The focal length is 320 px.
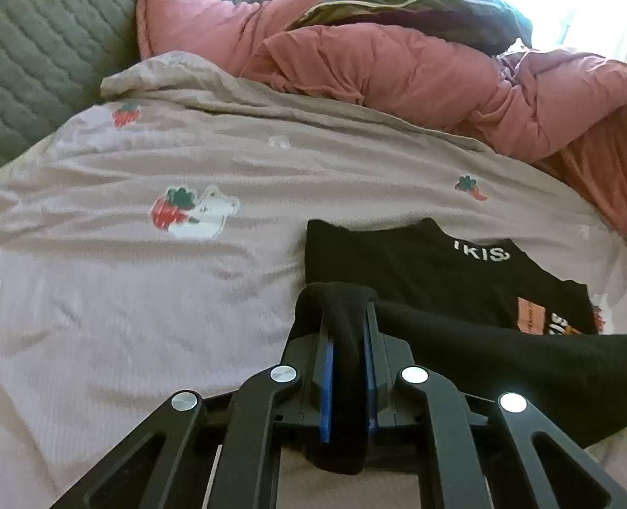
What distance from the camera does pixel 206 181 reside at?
13.86 inches

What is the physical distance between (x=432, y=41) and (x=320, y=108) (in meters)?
0.27

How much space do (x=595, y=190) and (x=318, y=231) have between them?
25.65 inches

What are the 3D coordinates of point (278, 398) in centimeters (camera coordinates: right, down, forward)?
(-0.9, 3.6, 7.4)

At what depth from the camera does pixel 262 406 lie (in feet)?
0.23

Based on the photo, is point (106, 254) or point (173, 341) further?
point (106, 254)

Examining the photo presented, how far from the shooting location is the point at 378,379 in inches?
3.11

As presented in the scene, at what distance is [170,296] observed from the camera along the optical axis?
0.25 meters

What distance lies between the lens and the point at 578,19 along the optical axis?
1674mm

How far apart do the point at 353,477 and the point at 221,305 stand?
166mm

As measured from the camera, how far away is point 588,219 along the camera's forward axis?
0.48 m

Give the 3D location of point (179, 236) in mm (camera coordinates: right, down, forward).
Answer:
(-133, -16, 295)

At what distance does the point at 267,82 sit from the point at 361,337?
52.7cm

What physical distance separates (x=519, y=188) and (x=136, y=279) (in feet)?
2.02

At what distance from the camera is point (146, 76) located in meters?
0.44

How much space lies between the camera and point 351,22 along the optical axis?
494 mm

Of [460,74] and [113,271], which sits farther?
[460,74]

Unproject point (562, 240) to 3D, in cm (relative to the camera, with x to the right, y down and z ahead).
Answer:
(41.8, -1.8, 41.8)

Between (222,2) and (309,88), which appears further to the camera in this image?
(222,2)

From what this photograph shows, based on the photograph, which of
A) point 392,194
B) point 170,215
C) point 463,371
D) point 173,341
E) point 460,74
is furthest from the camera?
point 460,74

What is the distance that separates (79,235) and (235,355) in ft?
0.68

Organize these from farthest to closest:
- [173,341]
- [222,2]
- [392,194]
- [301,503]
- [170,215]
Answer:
1. [222,2]
2. [392,194]
3. [170,215]
4. [173,341]
5. [301,503]

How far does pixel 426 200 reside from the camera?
414 millimetres
